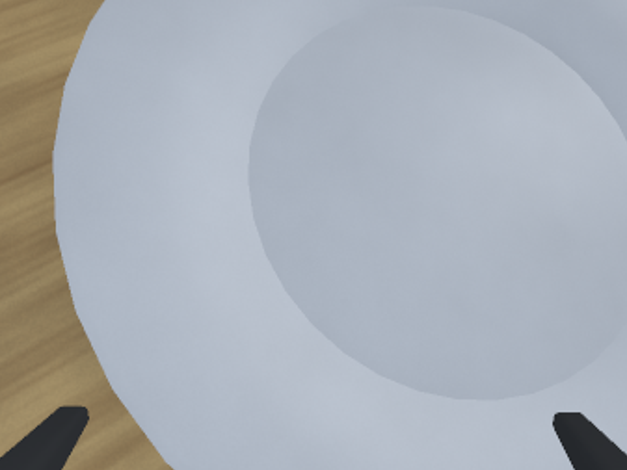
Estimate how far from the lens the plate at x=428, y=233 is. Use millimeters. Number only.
188

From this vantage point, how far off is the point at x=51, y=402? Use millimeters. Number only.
156

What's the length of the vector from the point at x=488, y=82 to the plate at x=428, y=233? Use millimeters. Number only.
66

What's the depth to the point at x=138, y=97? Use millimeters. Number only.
174

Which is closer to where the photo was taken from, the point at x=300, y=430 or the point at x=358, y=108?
point at x=300, y=430

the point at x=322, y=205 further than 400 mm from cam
No

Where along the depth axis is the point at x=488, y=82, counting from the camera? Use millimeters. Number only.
213

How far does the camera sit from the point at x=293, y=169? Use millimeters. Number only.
187

